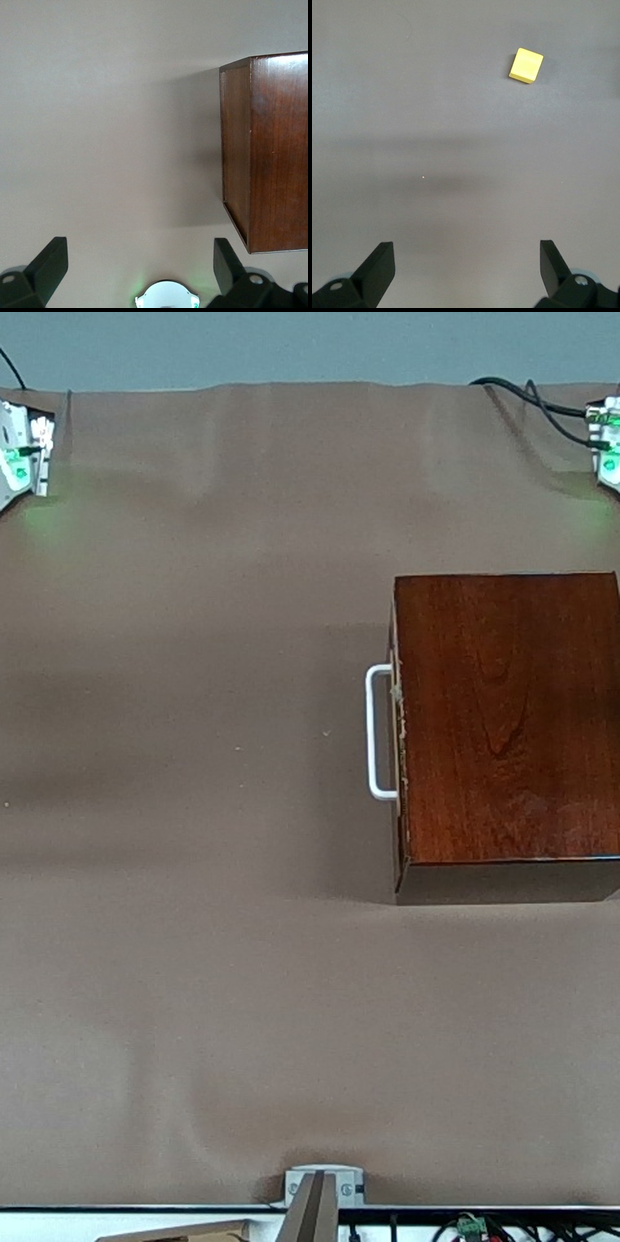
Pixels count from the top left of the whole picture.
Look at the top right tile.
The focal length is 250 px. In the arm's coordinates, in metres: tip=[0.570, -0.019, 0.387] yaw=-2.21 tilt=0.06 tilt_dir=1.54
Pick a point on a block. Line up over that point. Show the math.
Block: pixel (526, 65)
Where the gripper would land: (486, 154)
Offset right in the image ≈ 0.080 m
Offset up in the image ≈ 0.183 m
Image right, in the arm's axes = (cos(yaw), sin(yaw)) = (cos(-2.21), sin(-2.21)) = (-0.597, -0.803)
Image up, in the arm's axes = (-sin(yaw), cos(yaw)) = (0.803, -0.597)
Move = offset right · image right + offset up · image up = 0.080 · (-0.597, -0.803) + 0.183 · (0.803, -0.597) = (0.099, -0.173) m
Target = tip + move = (0.570, -0.019) + (0.099, -0.173) = (0.669, -0.192) m
Distance to move = √(0.099² + (-0.173)²) = 0.199 m
Already lined up (within 0.02 m)? 0.199 ≥ 0.02, so no
